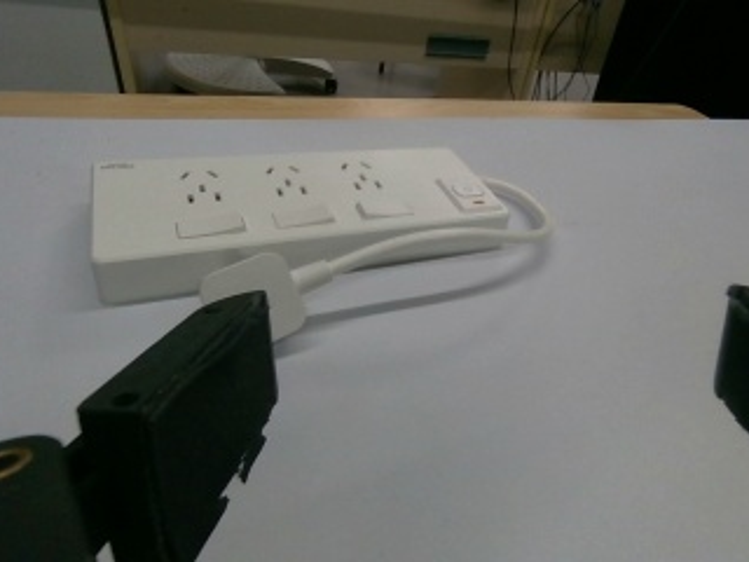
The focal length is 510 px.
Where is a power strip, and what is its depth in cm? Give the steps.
Location: (193, 214)
Edge pixels: (95, 233), (504, 206)
Span in the image = √((504 - 95)² + (233 - 206)²) = 410 px
Actual span ≈ 20.9 cm
Depth = focal length × actual span / span in the image = 510 × 20.9 / 410 = 26.0 cm
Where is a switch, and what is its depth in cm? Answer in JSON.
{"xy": [223, 223], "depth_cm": 24.2}
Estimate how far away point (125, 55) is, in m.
1.229
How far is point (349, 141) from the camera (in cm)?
39.3
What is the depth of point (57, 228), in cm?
25.9
